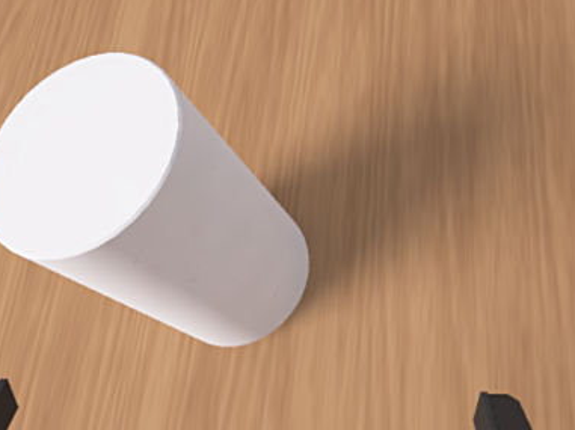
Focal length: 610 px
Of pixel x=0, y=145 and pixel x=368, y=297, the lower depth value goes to pixel x=0, y=145.
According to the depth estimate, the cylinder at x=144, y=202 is 11.1 cm from the camera.
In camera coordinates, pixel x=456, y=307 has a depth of 16.0 cm.
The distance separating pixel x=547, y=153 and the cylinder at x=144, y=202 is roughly 11.4 cm.
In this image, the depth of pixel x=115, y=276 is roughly 12.3 cm.
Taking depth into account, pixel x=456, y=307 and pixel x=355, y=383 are 3.4 cm apart.
